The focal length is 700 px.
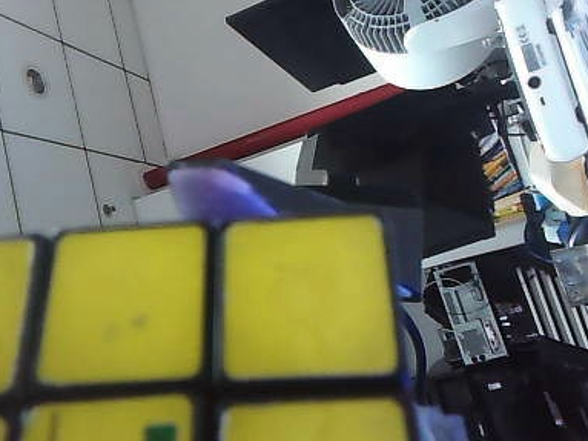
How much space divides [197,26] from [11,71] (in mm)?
1267

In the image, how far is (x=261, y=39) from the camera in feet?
4.879

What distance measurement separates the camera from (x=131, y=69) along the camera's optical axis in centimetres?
388.2

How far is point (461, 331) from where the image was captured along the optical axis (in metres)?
3.123

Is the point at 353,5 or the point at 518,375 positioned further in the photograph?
the point at 518,375

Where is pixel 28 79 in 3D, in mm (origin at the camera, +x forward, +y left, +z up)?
(3037, 1194, 633)

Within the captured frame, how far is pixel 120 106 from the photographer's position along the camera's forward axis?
3676mm

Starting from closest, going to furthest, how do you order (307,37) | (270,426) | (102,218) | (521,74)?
(270,426) → (521,74) → (307,37) → (102,218)

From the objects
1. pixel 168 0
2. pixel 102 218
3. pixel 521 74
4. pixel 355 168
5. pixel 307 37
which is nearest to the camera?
pixel 521 74

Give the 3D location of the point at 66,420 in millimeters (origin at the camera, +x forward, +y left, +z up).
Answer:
(66, 21, -19)

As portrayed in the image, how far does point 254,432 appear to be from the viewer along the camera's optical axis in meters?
0.064

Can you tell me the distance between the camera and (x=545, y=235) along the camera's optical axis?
185.8 cm

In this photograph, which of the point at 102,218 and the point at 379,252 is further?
the point at 102,218

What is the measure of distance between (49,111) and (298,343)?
10.797 ft

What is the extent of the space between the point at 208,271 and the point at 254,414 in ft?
0.050

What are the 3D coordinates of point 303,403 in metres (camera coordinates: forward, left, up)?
(0.066, -0.001, -0.017)

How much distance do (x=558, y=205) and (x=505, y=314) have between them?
211.4cm

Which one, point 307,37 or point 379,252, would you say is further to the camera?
point 307,37

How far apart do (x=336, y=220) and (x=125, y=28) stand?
163.57 inches

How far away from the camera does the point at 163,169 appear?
373.4 centimetres

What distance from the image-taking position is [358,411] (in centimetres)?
6.5

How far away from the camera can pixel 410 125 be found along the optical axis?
1.279 metres
